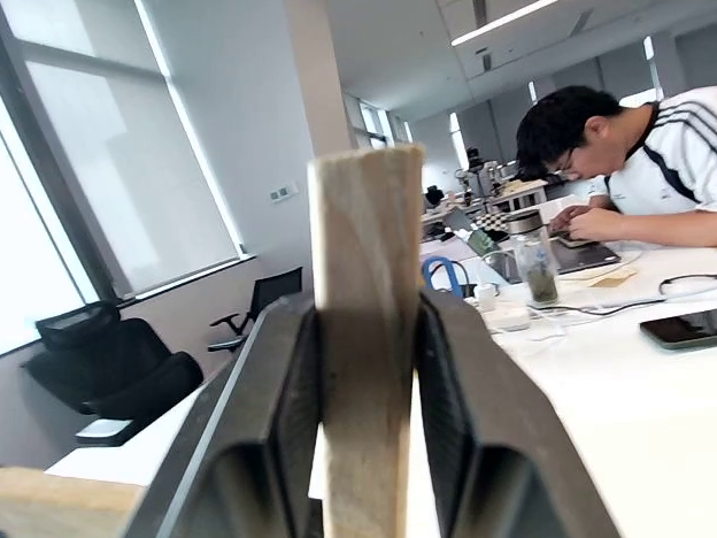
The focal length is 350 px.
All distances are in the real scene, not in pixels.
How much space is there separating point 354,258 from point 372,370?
2.7 cm

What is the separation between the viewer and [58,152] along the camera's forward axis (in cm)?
197.4

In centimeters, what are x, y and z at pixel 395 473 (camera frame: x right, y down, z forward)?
(0.9, 5.1, 8.5)

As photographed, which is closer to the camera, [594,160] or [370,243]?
[370,243]

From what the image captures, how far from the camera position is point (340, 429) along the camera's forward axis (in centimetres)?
8.4

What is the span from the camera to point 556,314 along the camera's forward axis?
0.627 m

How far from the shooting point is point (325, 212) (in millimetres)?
75

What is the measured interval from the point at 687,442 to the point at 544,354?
22.7 cm

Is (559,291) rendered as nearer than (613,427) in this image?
No

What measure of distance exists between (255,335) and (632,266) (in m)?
0.899

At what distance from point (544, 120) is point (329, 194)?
1.036 m

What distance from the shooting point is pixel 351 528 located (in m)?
0.090

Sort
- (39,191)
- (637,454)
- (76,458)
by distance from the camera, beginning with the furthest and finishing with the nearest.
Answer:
(39,191) → (76,458) → (637,454)

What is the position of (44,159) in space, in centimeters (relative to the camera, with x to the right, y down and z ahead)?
(-169.4, -58.9, 192.0)

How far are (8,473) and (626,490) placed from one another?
42.3cm

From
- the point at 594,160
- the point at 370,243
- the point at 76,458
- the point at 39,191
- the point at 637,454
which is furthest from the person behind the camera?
the point at 39,191

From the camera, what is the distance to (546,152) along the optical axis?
3.062 ft

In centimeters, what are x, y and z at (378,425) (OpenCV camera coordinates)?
(0.5, 3.8, 8.3)

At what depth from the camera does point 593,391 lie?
0.410 metres

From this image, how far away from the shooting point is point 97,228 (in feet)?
6.756

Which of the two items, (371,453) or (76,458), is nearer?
(371,453)

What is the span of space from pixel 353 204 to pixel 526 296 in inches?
30.38

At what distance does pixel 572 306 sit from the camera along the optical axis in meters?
0.640
